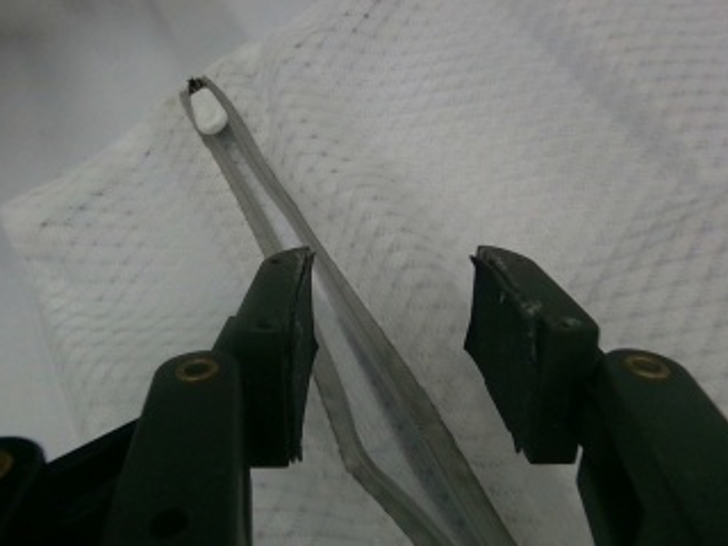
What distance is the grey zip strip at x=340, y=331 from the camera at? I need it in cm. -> Roughly 13.9 cm from the viewpoint.
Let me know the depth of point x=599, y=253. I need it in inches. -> Looks like 5.4 in.
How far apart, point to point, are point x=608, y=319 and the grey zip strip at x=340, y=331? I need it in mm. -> Estimated: 72 mm.
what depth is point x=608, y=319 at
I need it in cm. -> Somewhere near 13.0 cm.
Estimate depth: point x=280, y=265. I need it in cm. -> That's 9.1 cm.
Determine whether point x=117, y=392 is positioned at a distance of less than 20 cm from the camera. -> yes
